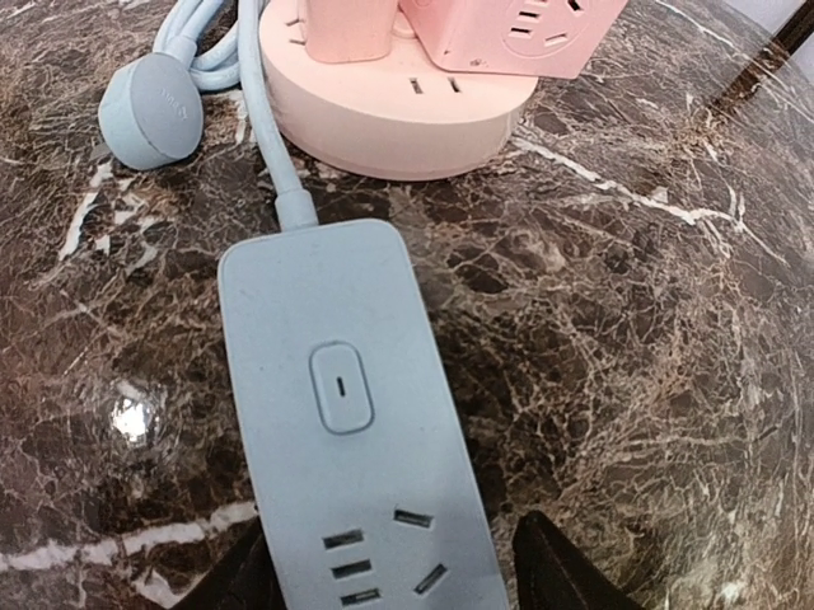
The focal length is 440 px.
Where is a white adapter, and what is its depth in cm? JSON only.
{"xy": [374, 520], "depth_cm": 7.8}
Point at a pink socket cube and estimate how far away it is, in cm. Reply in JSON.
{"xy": [501, 37], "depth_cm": 11.1}
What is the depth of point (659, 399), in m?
0.129
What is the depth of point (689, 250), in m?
0.156
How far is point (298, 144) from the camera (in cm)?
13.3
